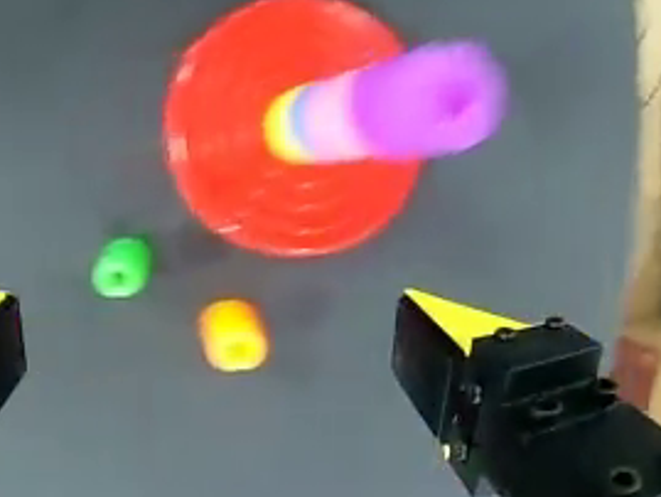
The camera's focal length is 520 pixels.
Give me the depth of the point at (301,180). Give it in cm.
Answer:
32.5
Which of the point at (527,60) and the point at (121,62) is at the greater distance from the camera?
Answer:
point at (527,60)
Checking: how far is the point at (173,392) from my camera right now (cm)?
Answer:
35.6
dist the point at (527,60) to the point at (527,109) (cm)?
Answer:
3.9
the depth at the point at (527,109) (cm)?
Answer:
38.8
